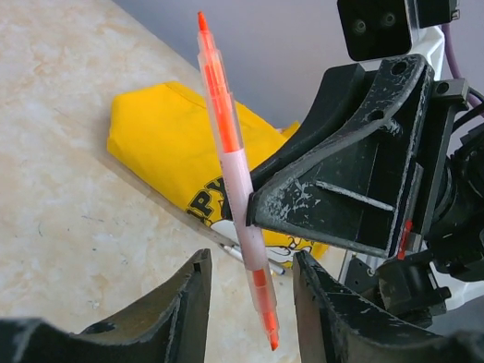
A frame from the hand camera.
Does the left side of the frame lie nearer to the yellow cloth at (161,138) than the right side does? Yes.
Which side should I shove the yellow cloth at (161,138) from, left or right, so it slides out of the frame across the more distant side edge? Left.
